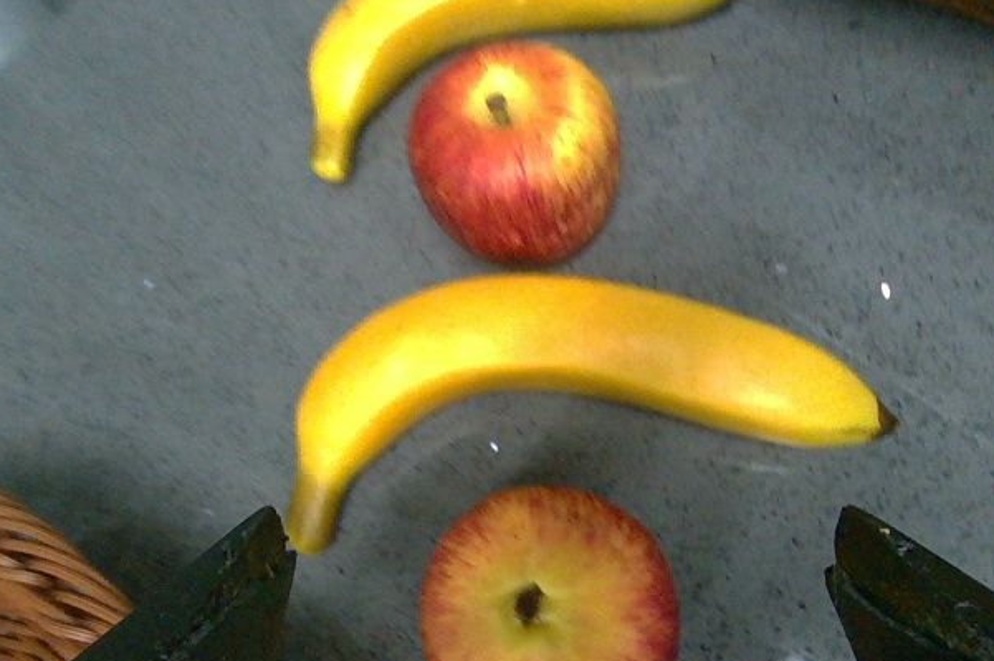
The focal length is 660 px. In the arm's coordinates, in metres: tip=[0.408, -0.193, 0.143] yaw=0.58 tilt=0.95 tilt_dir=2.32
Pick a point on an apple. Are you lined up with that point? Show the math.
Apple: at (548, 615)
Where the gripper would land if it went straight down: (577, 568)
Offset right in the picture ~ -0.007 m
Offset up in the picture ~ -0.011 m
Picture right, in the arm's axes = (cos(yaw), sin(yaw)) = (cos(0.58), sin(0.58)) = (0.836, 0.548)
Picture up, in the arm's axes = (-sin(yaw), cos(yaw)) = (-0.548, 0.836)
Move = offset right * picture right + offset up * picture up = -0.007 * (0.836, 0.548) + (-0.011) * (-0.548, 0.836) = (0.000, -0.013) m
Goal = tip + move = (0.408, -0.193) + (0.000, -0.013) = (0.408, -0.206) m
Distance to move = sqrt(0.000**2 + (-0.013)**2) = 0.013 m
Lined up (within 0.02 m)? 0.013 < 0.02, so yes
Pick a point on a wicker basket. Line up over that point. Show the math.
Wicker basket: at (37, 603)
Where the gripper would land if it went straight down: (577, 568)
Offset right in the picture ~ -0.142 m
Offset up in the picture ~ -0.009 m
Picture right, in the arm's axes = (cos(yaw), sin(yaw)) = (cos(0.58), sin(0.58)) = (0.836, 0.548)
Picture up, in the arm's axes = (-sin(yaw), cos(yaw)) = (-0.548, 0.836)
Move = offset right * picture right + offset up * picture up = -0.142 * (0.836, 0.548) + (-0.009) * (-0.548, 0.836) = (-0.114, -0.085) m
Goal = tip + move = (0.408, -0.193) + (-0.114, -0.085) = (0.294, -0.278) m
Distance to move = sqrt((-0.114)**2 + (-0.085)**2) = 0.142 m
Lined up before moving (within 0.02 m)? 0.142 >= 0.02, so no
